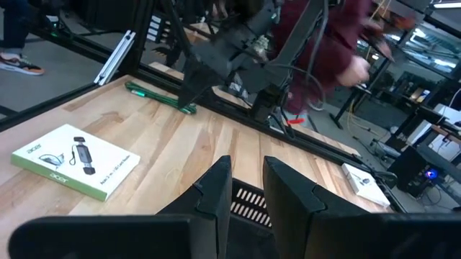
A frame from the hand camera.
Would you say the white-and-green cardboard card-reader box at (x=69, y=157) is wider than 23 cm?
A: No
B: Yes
A
